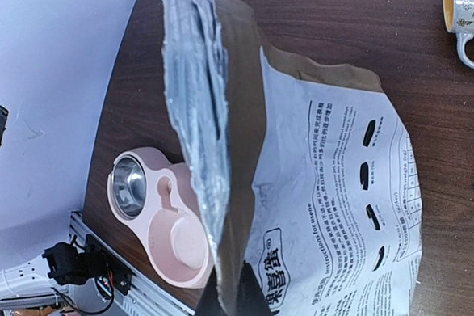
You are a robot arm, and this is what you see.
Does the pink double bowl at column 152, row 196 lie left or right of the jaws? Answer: left
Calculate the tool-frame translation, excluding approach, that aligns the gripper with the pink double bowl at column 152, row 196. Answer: left: 128 mm and down: 192 mm
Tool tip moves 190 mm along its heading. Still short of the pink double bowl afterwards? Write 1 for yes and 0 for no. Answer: 1
